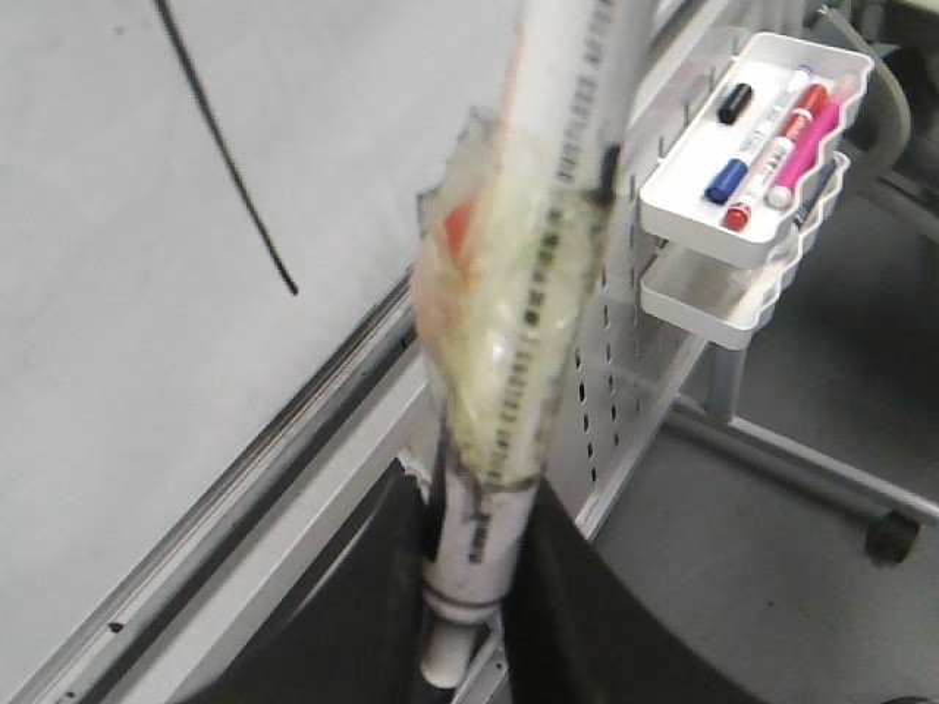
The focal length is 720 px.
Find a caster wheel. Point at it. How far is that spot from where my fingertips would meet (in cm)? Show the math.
Where the fingertips would meet: at (468, 528), depth ≈ 11.6 cm
Caster wheel: at (886, 537), depth ≈ 96.8 cm
Forward = object depth - fingertip depth = 96.8 - 11.6 = 85.2 cm
Right of the fingertips ≈ 55.2 cm
Down from the fingertips ≈ 25.2 cm
Distance = sqrt(forward^2 + right^2 + down^2) = sqrt(85.2^2 + 55.2^2 + 25.2^2) = 104.6 cm
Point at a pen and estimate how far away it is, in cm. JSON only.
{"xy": [800, 123], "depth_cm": 49.6}
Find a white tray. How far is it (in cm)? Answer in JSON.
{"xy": [663, 201], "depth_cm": 46.7}
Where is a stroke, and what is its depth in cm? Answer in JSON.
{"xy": [226, 154], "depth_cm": 18.7}
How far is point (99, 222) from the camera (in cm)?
16.6
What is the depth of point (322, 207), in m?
0.224
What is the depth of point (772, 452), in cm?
103.3
